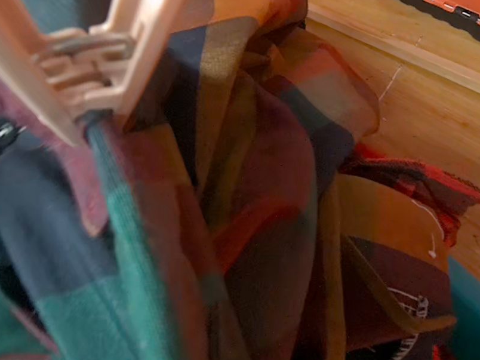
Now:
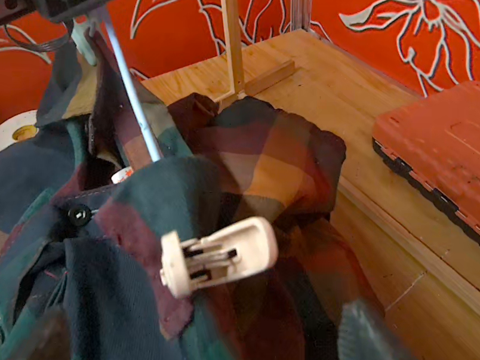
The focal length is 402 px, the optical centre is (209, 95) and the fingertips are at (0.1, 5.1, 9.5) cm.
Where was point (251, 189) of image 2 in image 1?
[215, 16]
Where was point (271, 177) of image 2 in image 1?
out of view
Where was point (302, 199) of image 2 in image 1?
[276, 14]
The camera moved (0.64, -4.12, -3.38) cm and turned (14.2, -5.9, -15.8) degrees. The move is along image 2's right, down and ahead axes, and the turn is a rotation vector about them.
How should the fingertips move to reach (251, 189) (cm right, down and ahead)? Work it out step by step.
Same point in image 1: (215, 16)
Lens distortion: small, but non-square pixels can throw off triangulation
Depth by eye ≈ 27.8 cm
Right of the camera ≈ 2.9 cm
Down from the camera ≈ 6.0 cm
From the fingertips = (right, down, depth) − fingertips = (2.9, 6.0, 27.8) − (0.1, 5.1, 9.5) = (2.8, 0.9, 18.3) cm
Is that point where the fingertips would close? no
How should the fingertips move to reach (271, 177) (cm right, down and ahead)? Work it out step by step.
Same point in image 1: out of view, so can't triangulate
Depth by eye ≈ 28.8 cm
Right of the camera ≈ 4.5 cm
Down from the camera ≈ 5.4 cm
From the fingertips = (right, down, depth) − fingertips = (4.5, 5.4, 28.8) − (0.1, 5.1, 9.5) = (4.4, 0.3, 19.3) cm
Is that point where the fingertips would close? no
